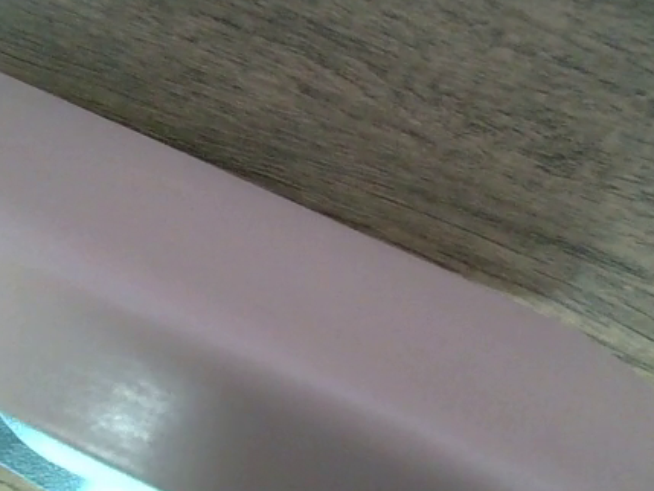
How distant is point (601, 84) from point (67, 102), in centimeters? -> My estimate is 10.5 cm.
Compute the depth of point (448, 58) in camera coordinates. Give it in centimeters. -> Around 11.2 cm.
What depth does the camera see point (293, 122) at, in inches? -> Estimated at 4.7 in.
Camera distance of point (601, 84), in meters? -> The depth is 0.109 m.
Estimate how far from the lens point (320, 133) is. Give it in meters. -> 0.120 m from the camera.
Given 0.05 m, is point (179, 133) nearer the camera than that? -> No
